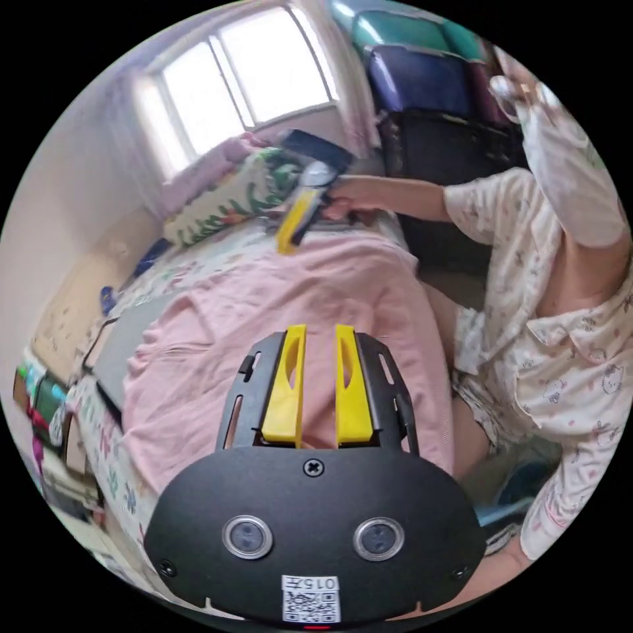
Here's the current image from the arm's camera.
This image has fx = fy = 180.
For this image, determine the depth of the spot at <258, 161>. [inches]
The camera is 30.7 in from the spot at <258, 161>.

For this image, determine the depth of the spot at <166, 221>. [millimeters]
The camera is 1157 mm from the spot at <166, 221>.

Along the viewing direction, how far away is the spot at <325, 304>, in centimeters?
33.0 cm or so.

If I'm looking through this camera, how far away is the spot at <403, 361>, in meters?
Looks like 0.273 m.

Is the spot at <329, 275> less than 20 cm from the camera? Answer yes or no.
no

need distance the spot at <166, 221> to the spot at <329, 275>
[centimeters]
Around 177.7 cm.

